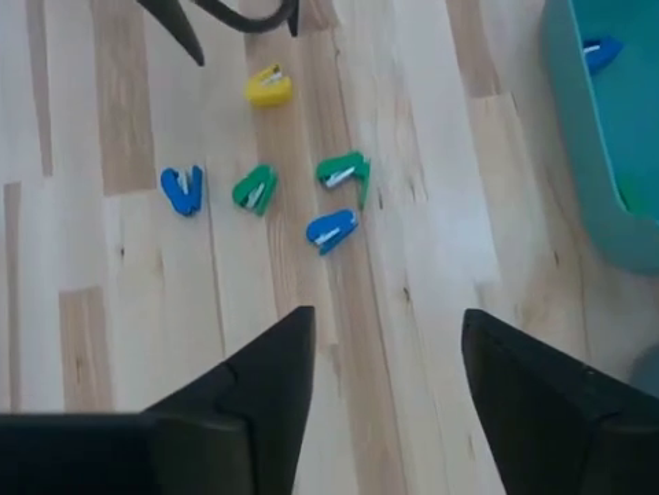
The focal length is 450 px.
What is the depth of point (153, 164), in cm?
37.1
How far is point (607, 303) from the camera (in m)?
0.333
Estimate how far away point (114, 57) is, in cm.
38.8
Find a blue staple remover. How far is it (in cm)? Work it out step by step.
Location: (330, 228)
Edges: (312, 243), (352, 211)
Apparent size = √((352 − 312)² + (243 − 211)²) = 51 px
Real size ≈ 3.9 cm
Distance from the camera = focal length × real size / apparent size = 450 × 3.9 / 51 = 34.4 cm
